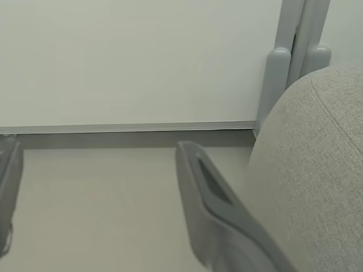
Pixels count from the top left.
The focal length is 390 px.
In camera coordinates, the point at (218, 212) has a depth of 3 inches.
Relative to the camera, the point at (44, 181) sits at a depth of 32 inches.
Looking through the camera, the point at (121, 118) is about 33 inches away.
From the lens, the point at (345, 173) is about 14 inches away.
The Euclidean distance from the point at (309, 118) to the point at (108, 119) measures 19 inches.
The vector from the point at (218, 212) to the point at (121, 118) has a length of 30 inches.
